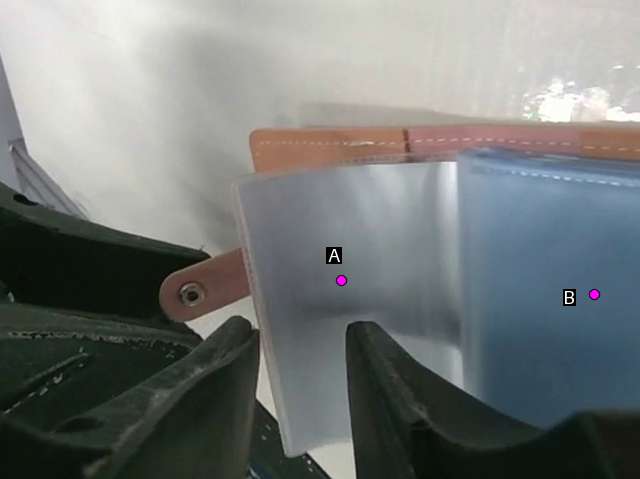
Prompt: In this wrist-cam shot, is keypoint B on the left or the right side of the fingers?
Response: right

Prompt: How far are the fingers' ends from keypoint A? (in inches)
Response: 0.7 inches

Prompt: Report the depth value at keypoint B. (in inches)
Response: 4.0 inches

